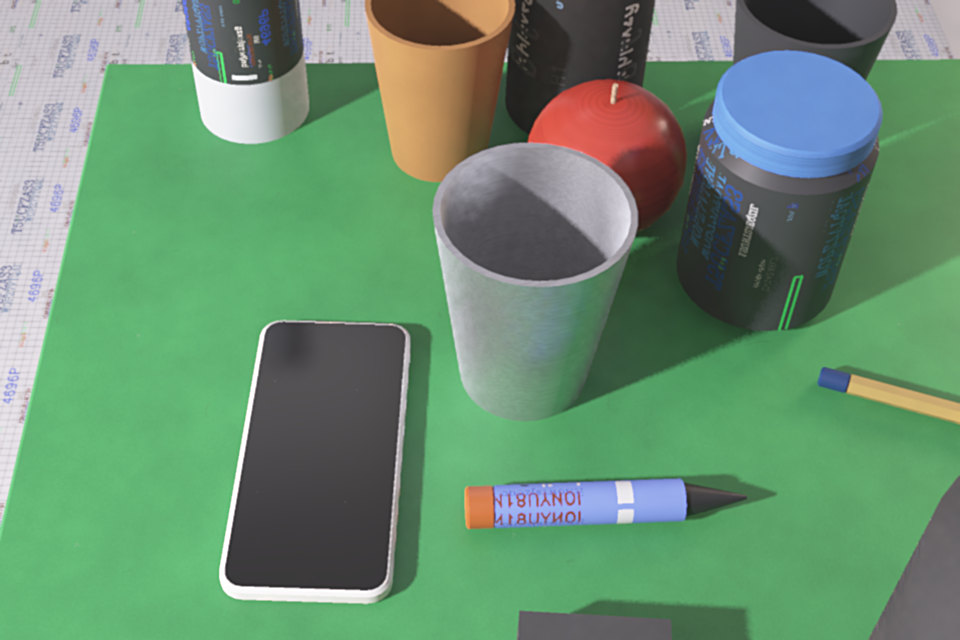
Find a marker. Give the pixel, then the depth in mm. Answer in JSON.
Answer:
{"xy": [590, 503], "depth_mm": 554}

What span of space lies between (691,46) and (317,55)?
0.60 meters

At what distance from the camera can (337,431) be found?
586 mm

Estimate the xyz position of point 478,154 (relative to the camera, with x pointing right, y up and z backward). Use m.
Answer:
(-0.001, 0.070, -0.564)

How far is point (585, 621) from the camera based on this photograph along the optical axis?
1.679 ft

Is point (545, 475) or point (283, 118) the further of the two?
point (283, 118)

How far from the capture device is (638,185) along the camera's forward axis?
24.81 inches

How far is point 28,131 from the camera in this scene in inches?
77.82

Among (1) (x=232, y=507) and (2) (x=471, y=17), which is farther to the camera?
(2) (x=471, y=17)

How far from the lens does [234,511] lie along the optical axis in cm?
55.7

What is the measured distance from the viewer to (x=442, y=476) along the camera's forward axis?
22.89 inches

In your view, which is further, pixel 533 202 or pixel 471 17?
pixel 471 17

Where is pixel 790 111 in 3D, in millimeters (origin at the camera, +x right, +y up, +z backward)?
(134, 90, -571)

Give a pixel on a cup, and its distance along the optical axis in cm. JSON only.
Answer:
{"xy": [438, 80], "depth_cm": 64.2}

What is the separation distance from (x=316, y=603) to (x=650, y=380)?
18.8 centimetres

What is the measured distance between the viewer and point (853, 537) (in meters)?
0.57

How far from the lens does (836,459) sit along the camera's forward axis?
0.59 meters

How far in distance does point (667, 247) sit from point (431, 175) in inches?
5.11

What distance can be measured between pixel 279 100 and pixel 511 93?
0.13m
